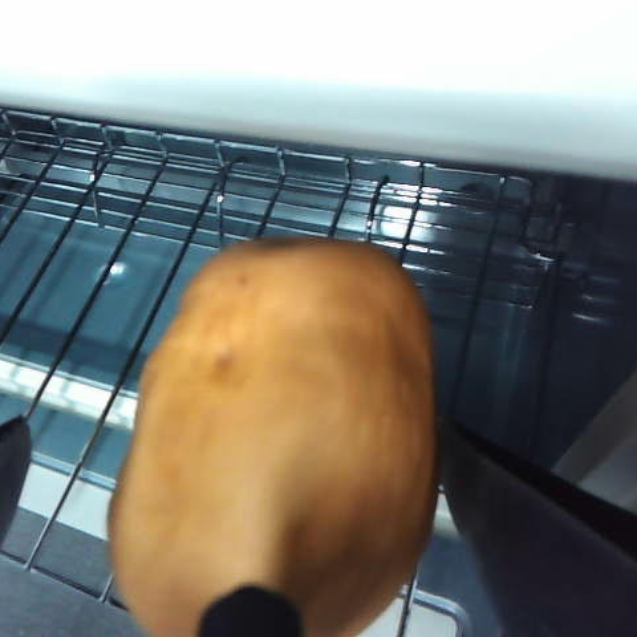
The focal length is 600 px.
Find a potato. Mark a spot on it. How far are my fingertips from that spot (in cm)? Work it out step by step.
Where the fingertips would meet: at (242, 432), depth ≈ 13.4 cm
Potato: at (285, 425), depth ≈ 8.9 cm
Ahead = object depth - fingertip depth = 8.9 - 13.4 = -4.5 cm
Right of the fingertips ≈ 0.7 cm
Down from the fingertips ≈ -1.0 cm
Straight-line distance = √(ahead² + right² + down²) = √((-4.5)² + 0.7² + (-1.0)²) = 4.7 cm
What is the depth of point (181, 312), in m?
0.11
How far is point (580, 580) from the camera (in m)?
0.09
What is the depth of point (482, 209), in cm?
24.9
